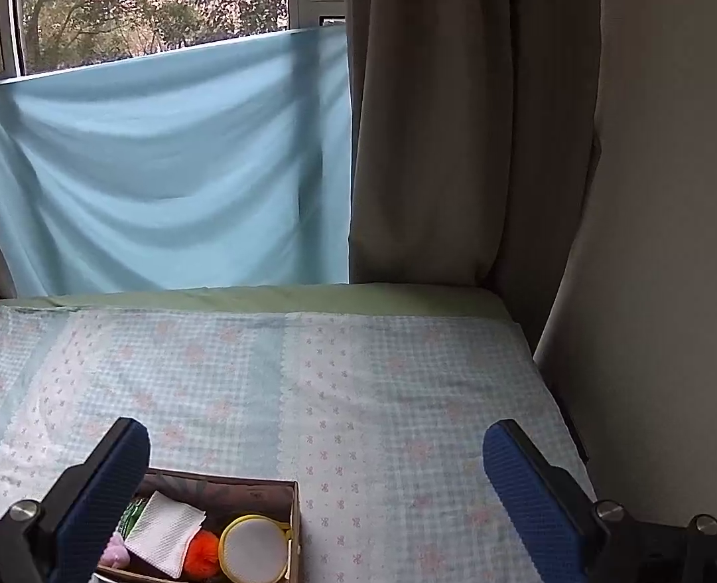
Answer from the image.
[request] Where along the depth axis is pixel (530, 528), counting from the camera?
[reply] around 8.6 centimetres
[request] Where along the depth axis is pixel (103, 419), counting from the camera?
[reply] around 63.2 centimetres
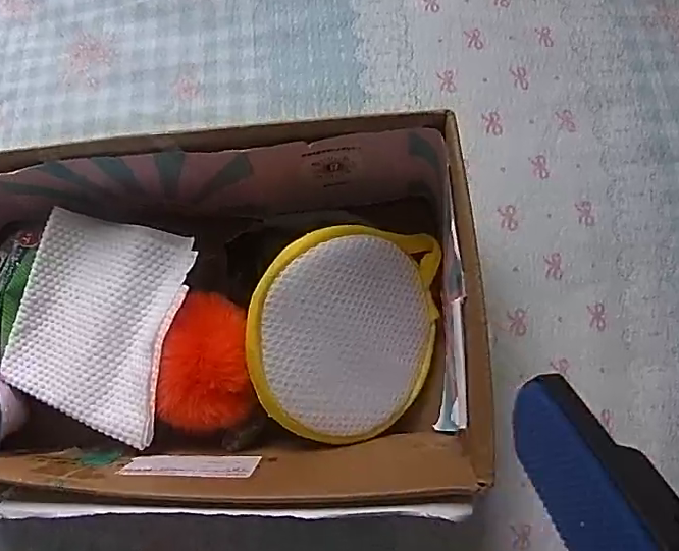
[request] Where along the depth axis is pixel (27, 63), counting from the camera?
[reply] around 41.2 centimetres
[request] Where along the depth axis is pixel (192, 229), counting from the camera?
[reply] around 36.0 centimetres
